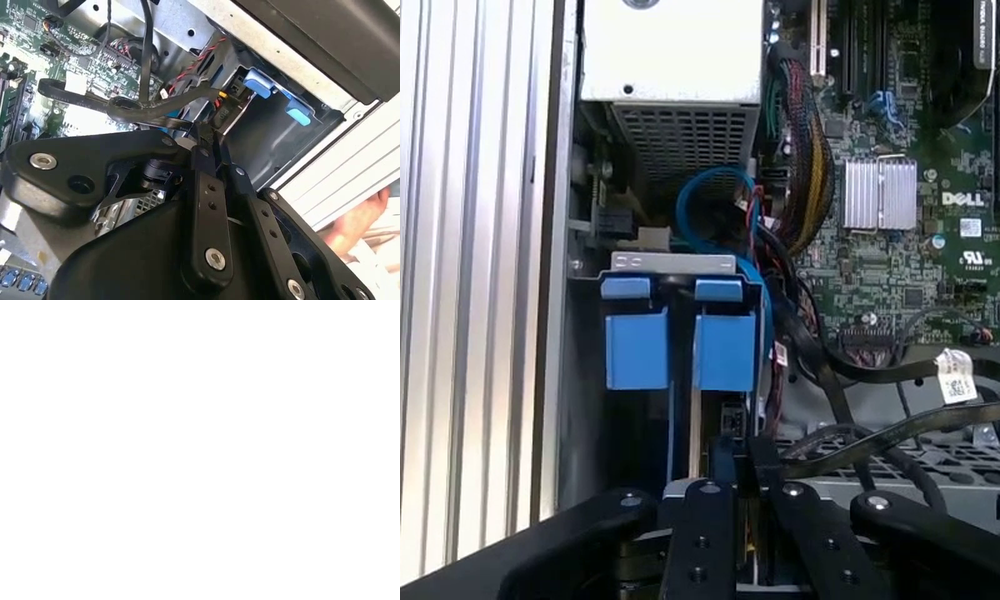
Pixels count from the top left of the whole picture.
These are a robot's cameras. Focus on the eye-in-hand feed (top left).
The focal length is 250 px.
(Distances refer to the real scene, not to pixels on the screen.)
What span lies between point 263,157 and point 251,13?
0.395 ft

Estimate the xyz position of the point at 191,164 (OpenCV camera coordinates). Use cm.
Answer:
(-0.3, 0.7, 10.6)

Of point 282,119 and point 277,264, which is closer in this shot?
point 277,264

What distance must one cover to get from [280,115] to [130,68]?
0.169 meters

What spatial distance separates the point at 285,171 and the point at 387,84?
75 millimetres

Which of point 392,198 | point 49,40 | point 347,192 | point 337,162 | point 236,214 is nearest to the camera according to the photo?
point 236,214

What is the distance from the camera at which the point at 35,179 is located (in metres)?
0.063

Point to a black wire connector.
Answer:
[224, 114]

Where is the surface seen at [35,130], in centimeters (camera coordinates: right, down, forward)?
(-21.3, -2.5, 31.7)

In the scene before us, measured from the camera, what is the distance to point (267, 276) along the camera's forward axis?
0.224ft

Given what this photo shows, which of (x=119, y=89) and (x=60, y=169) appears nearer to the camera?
(x=60, y=169)

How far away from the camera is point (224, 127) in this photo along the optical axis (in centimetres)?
15.9

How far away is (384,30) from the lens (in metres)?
0.113

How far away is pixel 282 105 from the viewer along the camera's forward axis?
21.5 cm

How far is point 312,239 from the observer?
0.317 feet

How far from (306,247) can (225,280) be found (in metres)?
0.049

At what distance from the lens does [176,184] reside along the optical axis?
0.110 metres

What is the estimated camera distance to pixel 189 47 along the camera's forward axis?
0.185 m
